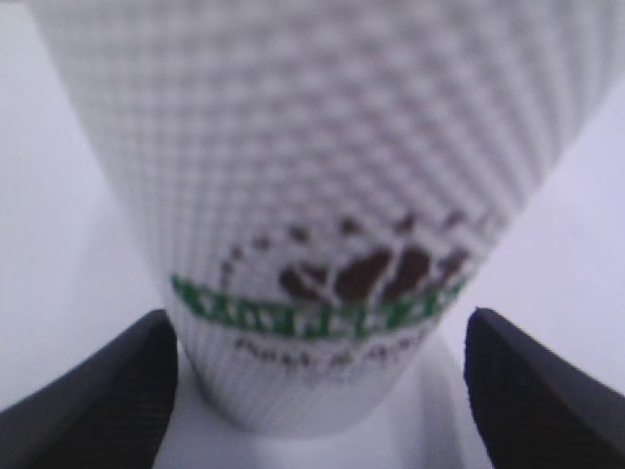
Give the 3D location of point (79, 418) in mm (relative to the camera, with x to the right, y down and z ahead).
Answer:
(-35, 30, 73)

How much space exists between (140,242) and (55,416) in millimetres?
86

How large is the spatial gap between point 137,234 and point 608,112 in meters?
0.235

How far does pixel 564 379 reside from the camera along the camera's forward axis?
0.267ft

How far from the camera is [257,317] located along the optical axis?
72 mm

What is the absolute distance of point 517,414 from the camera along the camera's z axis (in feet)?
0.290

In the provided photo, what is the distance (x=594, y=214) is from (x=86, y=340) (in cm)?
18.0

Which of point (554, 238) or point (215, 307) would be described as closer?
point (215, 307)

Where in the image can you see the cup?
(322, 186)

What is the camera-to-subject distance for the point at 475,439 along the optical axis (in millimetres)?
117

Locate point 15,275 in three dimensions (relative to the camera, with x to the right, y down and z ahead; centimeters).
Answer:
(-8.6, 1.6, 14.1)

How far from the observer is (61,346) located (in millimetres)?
125

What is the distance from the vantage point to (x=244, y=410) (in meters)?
0.108

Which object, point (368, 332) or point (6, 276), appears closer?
point (368, 332)

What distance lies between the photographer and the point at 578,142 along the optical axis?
0.732 ft

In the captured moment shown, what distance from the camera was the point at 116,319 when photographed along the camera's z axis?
132 mm

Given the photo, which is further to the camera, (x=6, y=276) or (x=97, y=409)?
(x=6, y=276)

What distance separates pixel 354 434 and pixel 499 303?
0.210 ft
